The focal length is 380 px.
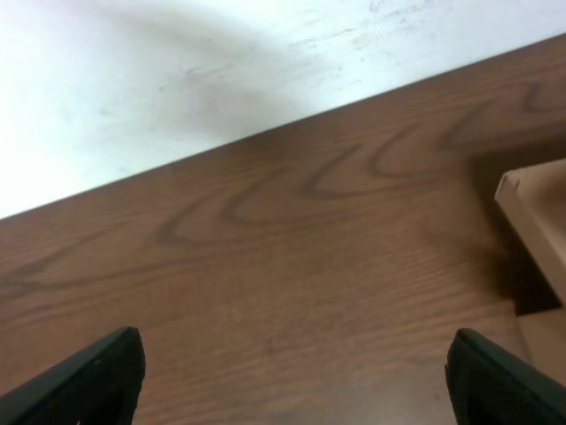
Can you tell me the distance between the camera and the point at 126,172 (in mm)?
533

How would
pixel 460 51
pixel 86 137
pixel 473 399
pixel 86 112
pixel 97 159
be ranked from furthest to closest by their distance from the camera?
pixel 460 51, pixel 97 159, pixel 86 137, pixel 86 112, pixel 473 399

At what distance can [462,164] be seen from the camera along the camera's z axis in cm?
50.8

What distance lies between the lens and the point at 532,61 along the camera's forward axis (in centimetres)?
55.3

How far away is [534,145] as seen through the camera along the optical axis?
1.666 ft

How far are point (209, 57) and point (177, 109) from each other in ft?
0.271

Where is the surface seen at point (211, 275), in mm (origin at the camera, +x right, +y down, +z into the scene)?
(-90, 80, 487)

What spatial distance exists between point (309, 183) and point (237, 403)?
282 millimetres

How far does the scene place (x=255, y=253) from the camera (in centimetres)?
49.1

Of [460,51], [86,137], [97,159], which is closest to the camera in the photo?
[86,137]

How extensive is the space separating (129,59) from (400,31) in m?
0.307

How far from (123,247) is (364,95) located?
394 millimetres

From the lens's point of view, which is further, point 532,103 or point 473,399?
point 532,103

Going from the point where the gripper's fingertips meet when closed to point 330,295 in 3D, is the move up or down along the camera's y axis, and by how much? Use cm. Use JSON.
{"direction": "down", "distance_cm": 6.7}

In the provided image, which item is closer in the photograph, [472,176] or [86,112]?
[86,112]

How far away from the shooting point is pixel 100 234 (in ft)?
1.701

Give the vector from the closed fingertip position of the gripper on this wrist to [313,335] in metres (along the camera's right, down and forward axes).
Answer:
(0.034, 0.112, 0.356)

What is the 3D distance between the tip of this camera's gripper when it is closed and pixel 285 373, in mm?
377

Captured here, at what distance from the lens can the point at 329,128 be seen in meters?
0.543

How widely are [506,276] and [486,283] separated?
0.087 ft

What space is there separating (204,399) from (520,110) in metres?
0.562

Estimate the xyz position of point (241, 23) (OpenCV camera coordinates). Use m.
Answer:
(-0.040, -0.183, 0.371)

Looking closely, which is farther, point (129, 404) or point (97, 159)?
point (97, 159)

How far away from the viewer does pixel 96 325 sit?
1.568 ft

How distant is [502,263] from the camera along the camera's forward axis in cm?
46.0

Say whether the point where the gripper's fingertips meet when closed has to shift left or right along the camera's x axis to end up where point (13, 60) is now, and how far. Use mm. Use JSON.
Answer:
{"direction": "left", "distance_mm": 233}

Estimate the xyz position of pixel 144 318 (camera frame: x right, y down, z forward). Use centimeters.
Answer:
(-17.1, 13.0, 47.5)
